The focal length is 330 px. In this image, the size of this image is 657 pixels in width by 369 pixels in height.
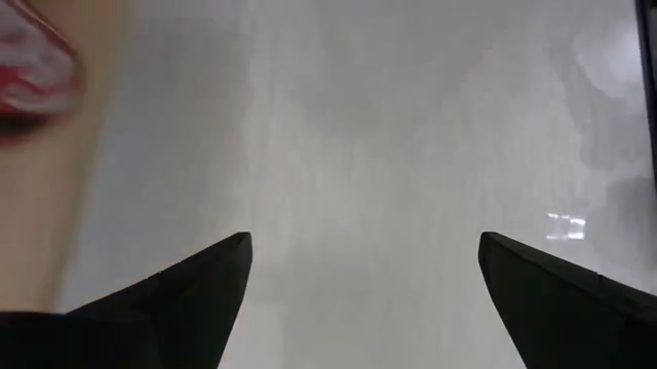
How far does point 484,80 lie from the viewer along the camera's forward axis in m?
0.34

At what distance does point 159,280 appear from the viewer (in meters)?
0.07

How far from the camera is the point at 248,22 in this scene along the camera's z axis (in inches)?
13.02

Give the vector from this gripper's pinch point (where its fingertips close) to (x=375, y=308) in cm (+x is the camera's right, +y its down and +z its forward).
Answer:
(2.8, 8.4, 17.4)

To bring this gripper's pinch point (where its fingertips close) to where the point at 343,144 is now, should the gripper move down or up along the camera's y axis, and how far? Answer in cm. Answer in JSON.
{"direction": "up", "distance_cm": 6.0}

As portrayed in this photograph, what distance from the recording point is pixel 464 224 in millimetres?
305

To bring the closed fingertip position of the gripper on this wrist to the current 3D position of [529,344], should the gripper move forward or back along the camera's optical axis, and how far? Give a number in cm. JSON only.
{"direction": "back", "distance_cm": 2.7}

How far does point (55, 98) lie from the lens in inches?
11.59

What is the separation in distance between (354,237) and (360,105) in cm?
12.7

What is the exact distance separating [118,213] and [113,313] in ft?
0.88

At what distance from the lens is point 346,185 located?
0.30 m

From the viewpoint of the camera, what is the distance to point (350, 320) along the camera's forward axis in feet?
0.92

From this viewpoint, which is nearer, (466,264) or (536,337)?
(536,337)

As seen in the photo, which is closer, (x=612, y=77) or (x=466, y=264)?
(x=466, y=264)

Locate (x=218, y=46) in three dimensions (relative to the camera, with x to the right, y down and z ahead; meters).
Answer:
(-0.110, -0.138, 0.323)

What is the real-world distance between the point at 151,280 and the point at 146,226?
9.57 inches

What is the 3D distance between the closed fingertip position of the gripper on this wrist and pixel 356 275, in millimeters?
188

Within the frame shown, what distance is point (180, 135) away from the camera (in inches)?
11.84

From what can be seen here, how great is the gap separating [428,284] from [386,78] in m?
0.20

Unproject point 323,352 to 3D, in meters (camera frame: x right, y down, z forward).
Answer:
(-0.006, 0.136, 0.273)

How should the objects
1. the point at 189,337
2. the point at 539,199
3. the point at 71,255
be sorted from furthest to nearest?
the point at 539,199, the point at 71,255, the point at 189,337

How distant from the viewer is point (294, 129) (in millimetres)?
311

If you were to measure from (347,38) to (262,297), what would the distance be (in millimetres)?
261

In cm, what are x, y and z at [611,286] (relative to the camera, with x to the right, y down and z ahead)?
(5.8, 2.0, 6.8)

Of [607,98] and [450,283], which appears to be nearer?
[450,283]

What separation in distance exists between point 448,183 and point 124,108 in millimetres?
307

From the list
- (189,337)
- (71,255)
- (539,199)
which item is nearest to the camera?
(189,337)
